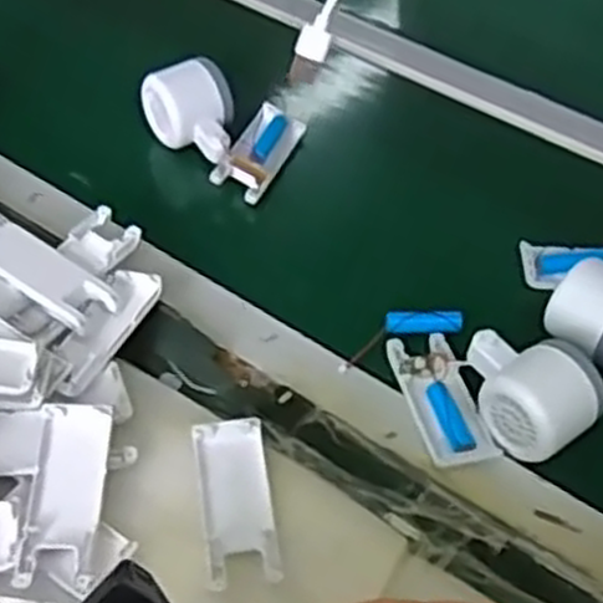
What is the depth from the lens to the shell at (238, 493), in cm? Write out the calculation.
Opposite edges: (202, 424), (223, 590)
Physical span across the line of sight ≈ 9.3 cm
Apparent span = √((223 - 202)² + (590 - 424)²) = 167 px
Focal length ≈ 940 px
Distance = focal length · physical span / apparent span = 940 · 9.3 / 167 = 52.3 cm
